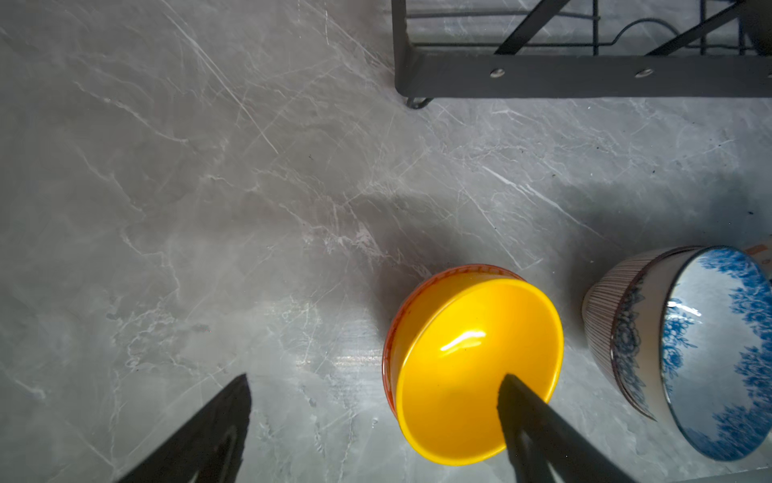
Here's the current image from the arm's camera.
After going 4 centimetres forward, am I still short of the blue-and-white floral ceramic bowl located at [692, 337]?
yes
After going 16 centimetres forward, am I still short of the yellow bowl located at [475, 326]?
no
Which way, and how far, should the hand shift sideways to be centered on the yellow bowl located at [475, 326]? Answer in cm. Leave out the unit. Positive means right.
7.2
does the gripper need to shift left to line up with the blue-and-white floral ceramic bowl located at [692, 337]
no
